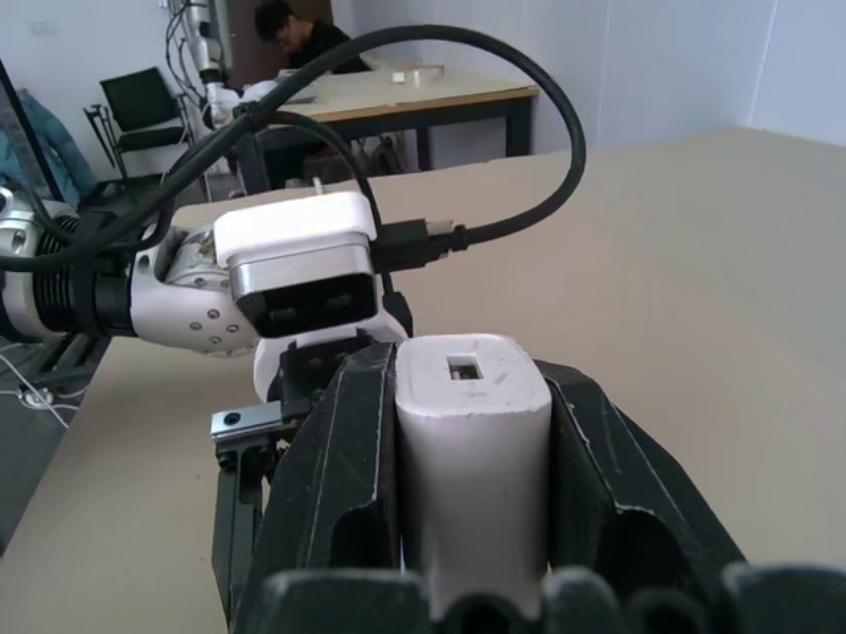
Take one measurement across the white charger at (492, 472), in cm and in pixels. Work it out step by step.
Real span ≈ 2.0 cm
Edges: (403, 474), (547, 472)
Span in pixels = √((547 - 403)² + (474 - 472)²) = 144 px
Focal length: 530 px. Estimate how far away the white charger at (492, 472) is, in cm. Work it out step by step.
Depth = focal length · real span / span in pixels = 530 · 2.0 / 144 = 7.4 cm
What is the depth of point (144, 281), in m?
0.25
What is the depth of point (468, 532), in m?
0.07
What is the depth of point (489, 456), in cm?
7.0
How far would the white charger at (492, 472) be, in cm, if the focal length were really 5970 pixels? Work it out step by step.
Depth = focal length · real span / span in pixels = 5970 · 2.0 / 144 = 82.9 cm
